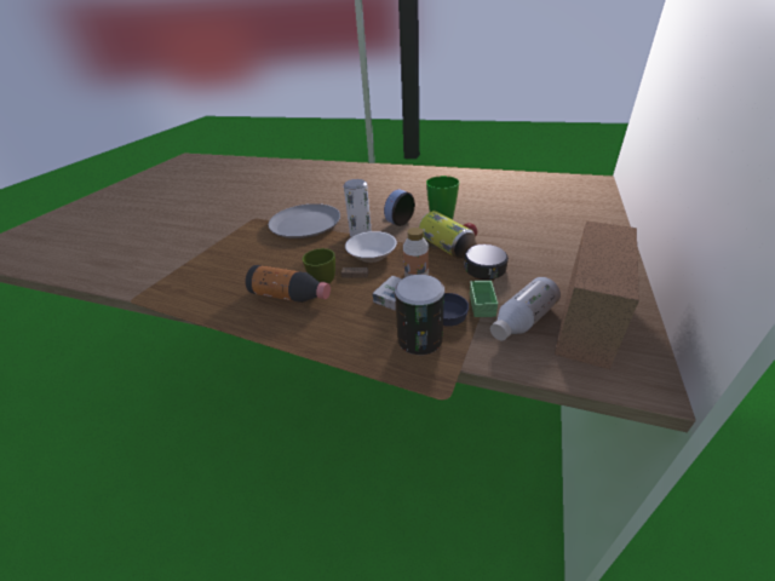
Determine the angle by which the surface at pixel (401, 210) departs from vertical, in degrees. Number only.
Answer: 1
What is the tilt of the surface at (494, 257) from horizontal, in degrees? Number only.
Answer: 1
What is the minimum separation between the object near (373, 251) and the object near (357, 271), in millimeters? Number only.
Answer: 19
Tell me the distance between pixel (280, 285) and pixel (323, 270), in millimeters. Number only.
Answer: 89
